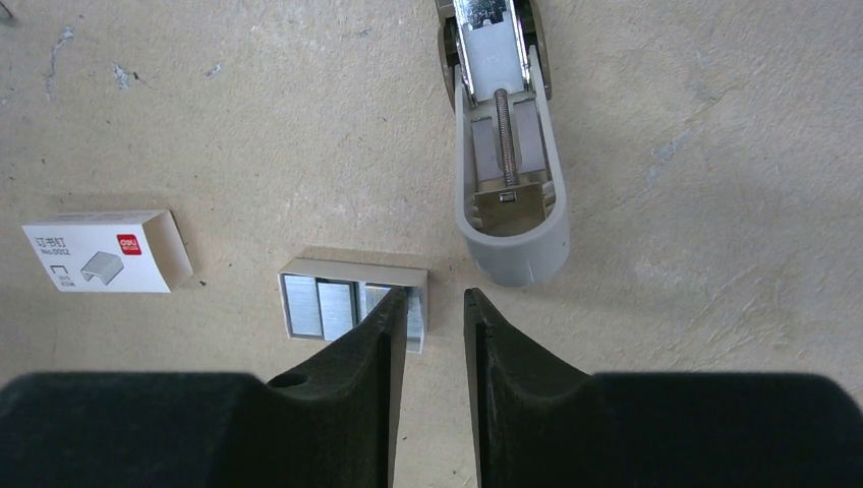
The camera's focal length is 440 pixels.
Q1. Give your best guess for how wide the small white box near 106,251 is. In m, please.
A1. 0.033

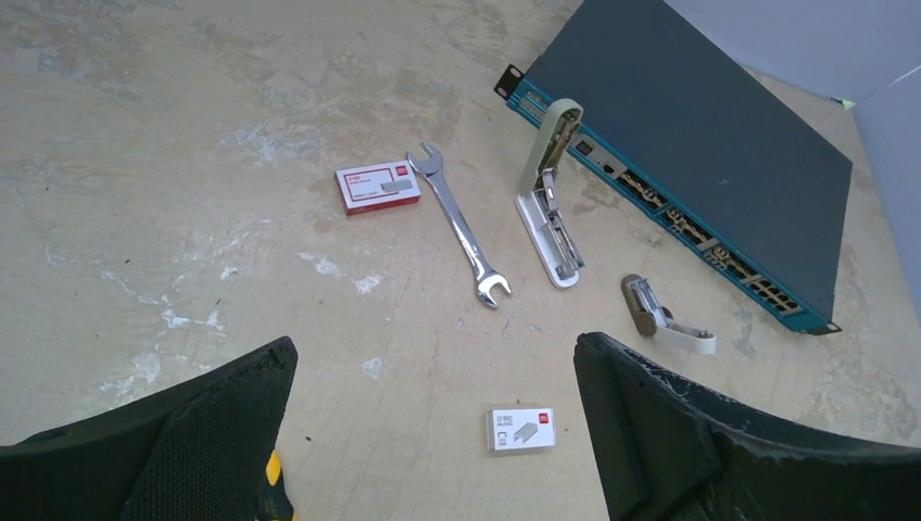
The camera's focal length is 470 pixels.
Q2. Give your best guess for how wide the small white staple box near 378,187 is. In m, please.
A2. 0.040

